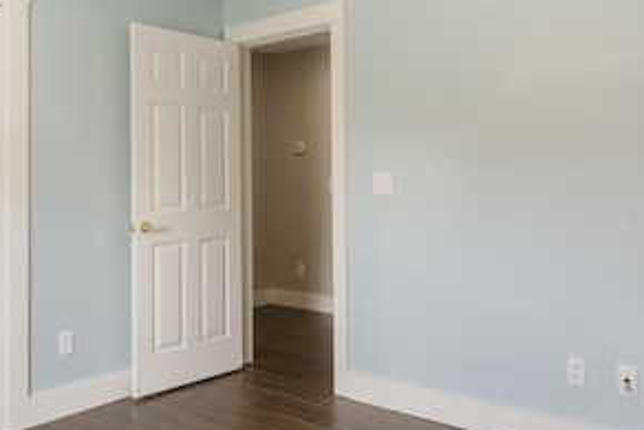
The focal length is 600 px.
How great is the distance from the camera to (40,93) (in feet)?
9.75

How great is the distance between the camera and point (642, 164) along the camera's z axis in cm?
248

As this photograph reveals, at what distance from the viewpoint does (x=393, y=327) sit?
3.22 metres

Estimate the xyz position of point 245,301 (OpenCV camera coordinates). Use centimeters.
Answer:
(-52, 58, 407)

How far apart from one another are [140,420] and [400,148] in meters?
1.94

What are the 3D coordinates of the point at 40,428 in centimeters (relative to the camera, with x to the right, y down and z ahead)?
(-139, 105, 291)

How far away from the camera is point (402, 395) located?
317 cm

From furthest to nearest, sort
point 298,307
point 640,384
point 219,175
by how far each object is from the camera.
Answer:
1. point 298,307
2. point 219,175
3. point 640,384

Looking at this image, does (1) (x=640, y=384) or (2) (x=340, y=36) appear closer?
(1) (x=640, y=384)

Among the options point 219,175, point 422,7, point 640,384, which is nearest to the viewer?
point 640,384

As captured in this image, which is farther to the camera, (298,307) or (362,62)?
(298,307)

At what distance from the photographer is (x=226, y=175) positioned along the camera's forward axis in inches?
149

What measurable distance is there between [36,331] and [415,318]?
6.34ft

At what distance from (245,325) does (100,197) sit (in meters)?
1.35

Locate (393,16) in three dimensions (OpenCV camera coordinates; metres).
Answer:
(0.38, -1.06, 3.18)

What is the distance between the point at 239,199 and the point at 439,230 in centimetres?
143

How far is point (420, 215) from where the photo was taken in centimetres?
311

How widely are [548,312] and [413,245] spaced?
0.73 m

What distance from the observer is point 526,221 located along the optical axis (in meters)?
2.77

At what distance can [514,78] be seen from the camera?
2.79 meters

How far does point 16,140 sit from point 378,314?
2058 millimetres

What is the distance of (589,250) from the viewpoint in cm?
261

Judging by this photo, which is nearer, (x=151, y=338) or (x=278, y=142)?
(x=151, y=338)
